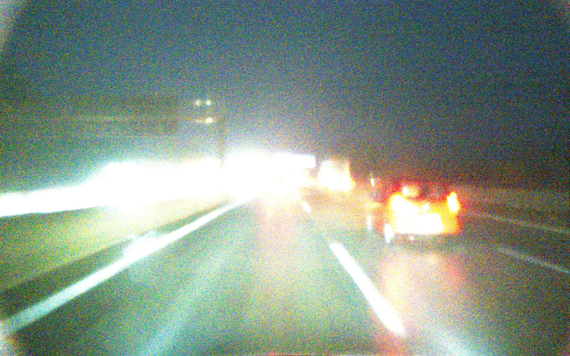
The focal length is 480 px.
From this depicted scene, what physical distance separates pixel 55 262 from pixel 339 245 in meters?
5.67

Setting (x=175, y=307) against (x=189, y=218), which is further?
(x=189, y=218)

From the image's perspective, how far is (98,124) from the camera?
40249mm

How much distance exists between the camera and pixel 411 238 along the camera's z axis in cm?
948

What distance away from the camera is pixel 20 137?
132 feet

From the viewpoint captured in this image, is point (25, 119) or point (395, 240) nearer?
point (395, 240)

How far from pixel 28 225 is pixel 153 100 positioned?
34.5 metres

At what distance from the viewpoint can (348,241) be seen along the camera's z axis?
1144 cm

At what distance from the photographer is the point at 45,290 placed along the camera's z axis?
21.1 ft

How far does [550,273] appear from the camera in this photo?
313 inches

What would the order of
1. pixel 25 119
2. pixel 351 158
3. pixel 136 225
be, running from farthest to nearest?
pixel 351 158
pixel 25 119
pixel 136 225

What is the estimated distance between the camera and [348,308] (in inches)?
227

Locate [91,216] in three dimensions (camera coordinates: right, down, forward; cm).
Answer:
(-404, 80, 979)

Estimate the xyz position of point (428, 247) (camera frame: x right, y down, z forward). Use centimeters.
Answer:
(274, 136, 944)

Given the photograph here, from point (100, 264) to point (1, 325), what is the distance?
3.49 m

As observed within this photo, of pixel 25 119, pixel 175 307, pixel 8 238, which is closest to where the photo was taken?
pixel 175 307

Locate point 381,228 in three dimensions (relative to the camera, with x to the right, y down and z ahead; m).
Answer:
(2.32, 1.27, 12.05)

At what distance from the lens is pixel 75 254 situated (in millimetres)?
8584

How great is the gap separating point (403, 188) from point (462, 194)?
1227mm

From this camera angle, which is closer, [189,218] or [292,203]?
[189,218]

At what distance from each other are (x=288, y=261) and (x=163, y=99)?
3432cm

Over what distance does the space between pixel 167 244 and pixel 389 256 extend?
499cm

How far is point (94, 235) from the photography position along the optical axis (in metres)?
9.72
